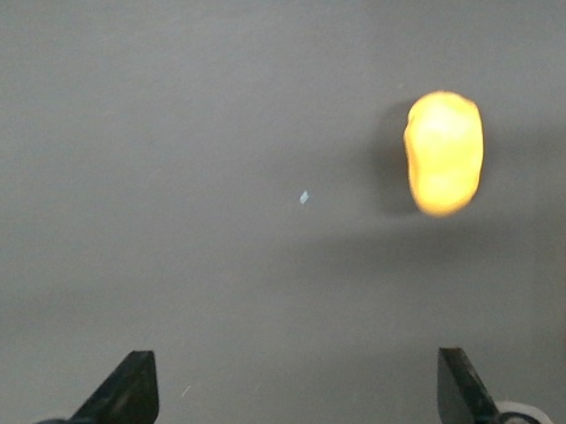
Looking through the camera, the spot at pixel 9,248 is about 17.2 in away.
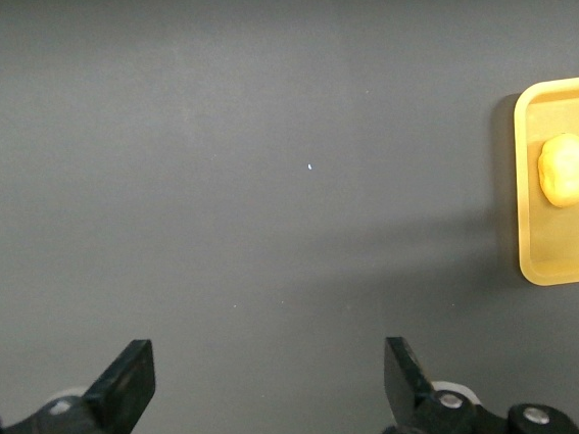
Looking through the camera, the spot at pixel 174,198 is about 20.9 in away.
